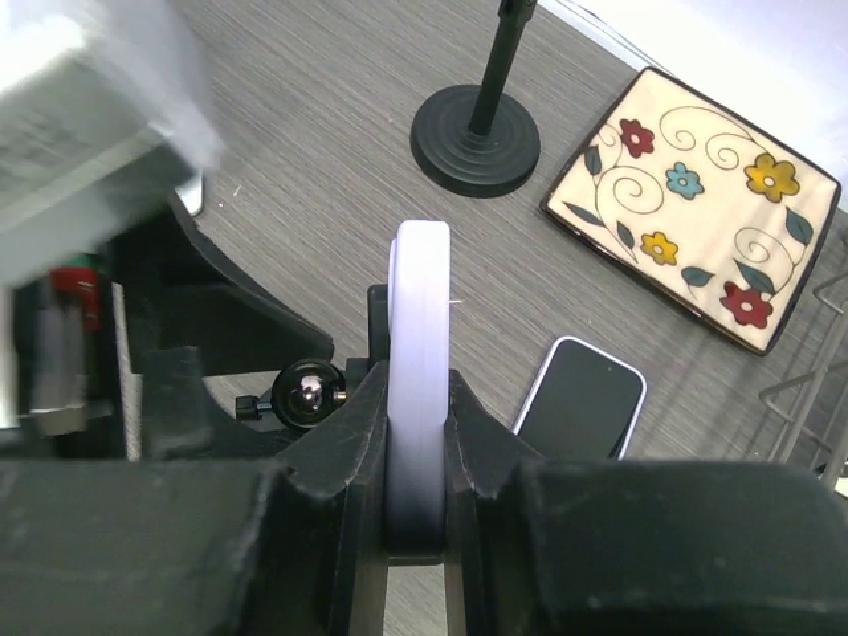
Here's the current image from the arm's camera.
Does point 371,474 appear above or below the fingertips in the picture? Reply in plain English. Point 371,474 appears below the fingertips in the picture.
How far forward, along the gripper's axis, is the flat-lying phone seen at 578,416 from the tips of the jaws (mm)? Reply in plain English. The flat-lying phone seen at 578,416 is 99 mm ahead.
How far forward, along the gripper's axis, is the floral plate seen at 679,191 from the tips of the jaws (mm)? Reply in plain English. The floral plate seen at 679,191 is 290 mm ahead.
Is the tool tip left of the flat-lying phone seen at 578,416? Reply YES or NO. YES.
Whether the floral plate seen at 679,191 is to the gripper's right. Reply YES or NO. YES.
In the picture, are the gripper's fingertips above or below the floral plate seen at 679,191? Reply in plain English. The gripper's fingertips appear below the floral plate seen at 679,191 in the picture.
